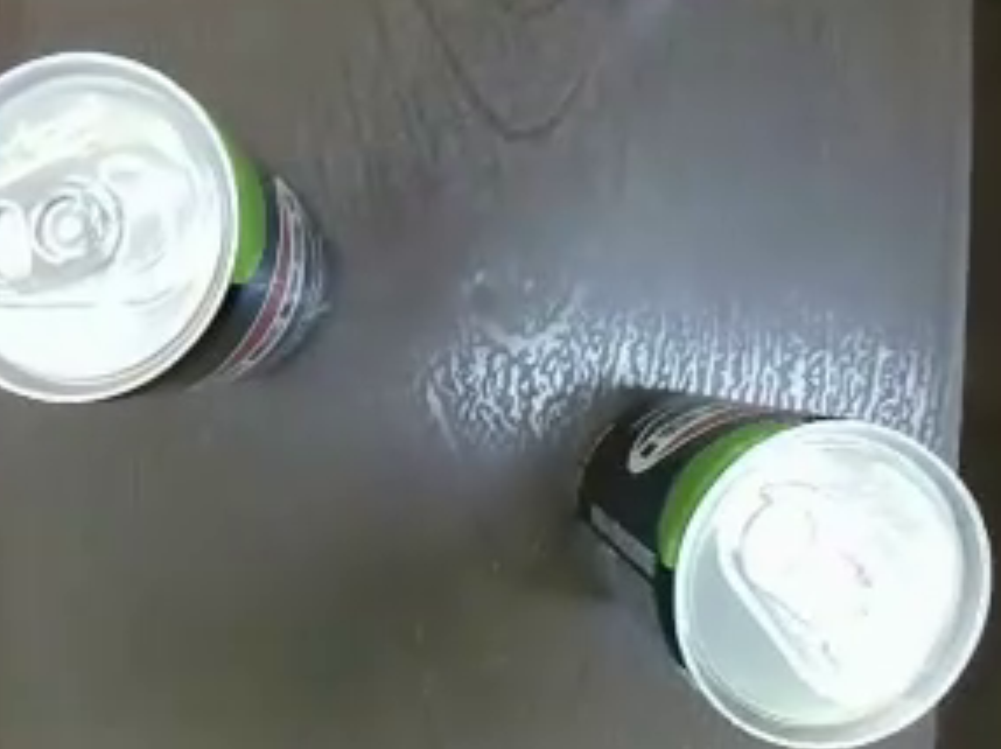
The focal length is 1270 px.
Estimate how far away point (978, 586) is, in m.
0.194
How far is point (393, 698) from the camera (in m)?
0.305
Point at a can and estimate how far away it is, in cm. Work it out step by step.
Pixel: (838, 575)
Edge pixels: (757, 737), (804, 419)
Size in the image = sqrt((804 - 757)^2 + (737 - 419)^2) = 321 px
Physical size: about 5.0 cm
Distance from the camera = focal length * physical size / size in the image = 1270 * 5.0 / 321 = 19.8 cm
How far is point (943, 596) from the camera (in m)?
0.194
